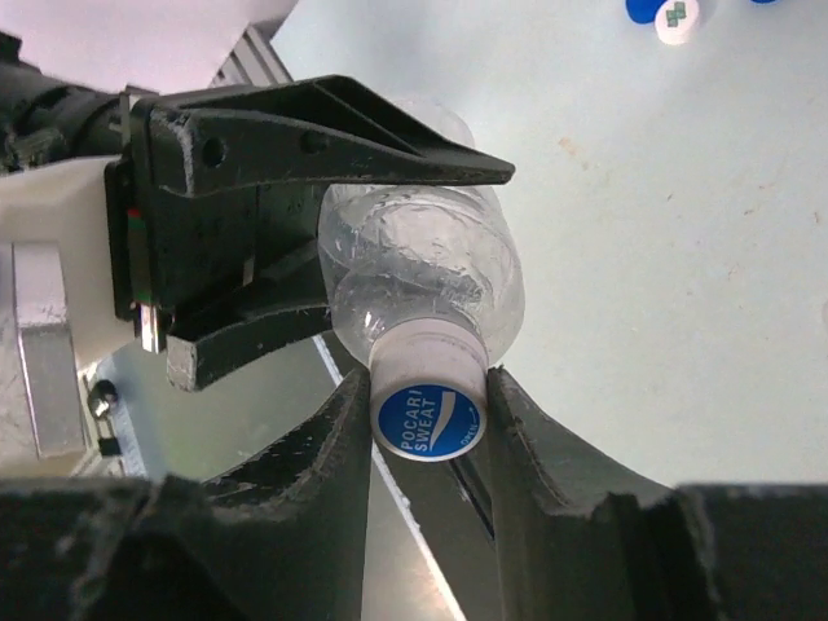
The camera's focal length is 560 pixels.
Question: Tell me if the tool tip is pointed at the bottle near (422,272) with no more than 0.019 m of miss.
Answer: yes

Question: What distance separates the bottle near (422,272) from the camera?
Answer: I'd estimate 0.163 m.

